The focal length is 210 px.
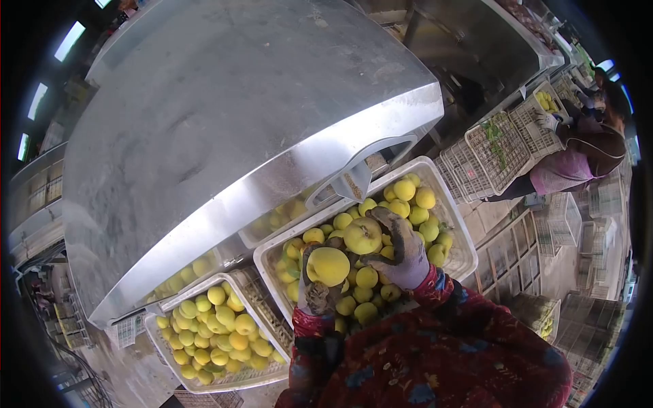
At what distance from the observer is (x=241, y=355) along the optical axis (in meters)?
0.530

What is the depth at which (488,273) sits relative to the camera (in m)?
1.367

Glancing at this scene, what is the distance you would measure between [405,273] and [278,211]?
1.205 feet

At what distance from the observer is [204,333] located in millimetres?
556

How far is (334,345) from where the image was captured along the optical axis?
315mm

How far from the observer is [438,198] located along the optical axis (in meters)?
0.555

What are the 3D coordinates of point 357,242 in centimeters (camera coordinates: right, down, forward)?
(4.4, 4.6, 31.5)

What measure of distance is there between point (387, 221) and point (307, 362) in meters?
0.292

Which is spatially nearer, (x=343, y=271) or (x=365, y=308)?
(x=343, y=271)

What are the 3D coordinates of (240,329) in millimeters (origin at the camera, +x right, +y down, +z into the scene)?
(-265, 350, 516)

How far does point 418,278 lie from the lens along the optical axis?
0.296 m

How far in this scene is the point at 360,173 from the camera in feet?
1.357

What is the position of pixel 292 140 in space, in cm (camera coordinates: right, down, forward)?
(-3.5, -6.9, 19.0)

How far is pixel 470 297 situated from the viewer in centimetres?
29.2

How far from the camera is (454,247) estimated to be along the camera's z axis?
569 millimetres

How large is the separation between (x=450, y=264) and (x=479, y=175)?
57.7 centimetres

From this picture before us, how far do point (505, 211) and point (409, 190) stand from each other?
4.872 ft

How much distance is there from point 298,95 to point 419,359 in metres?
0.368

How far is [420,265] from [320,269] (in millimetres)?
154

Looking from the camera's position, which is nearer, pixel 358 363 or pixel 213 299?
pixel 358 363

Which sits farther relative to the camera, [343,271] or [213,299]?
[213,299]
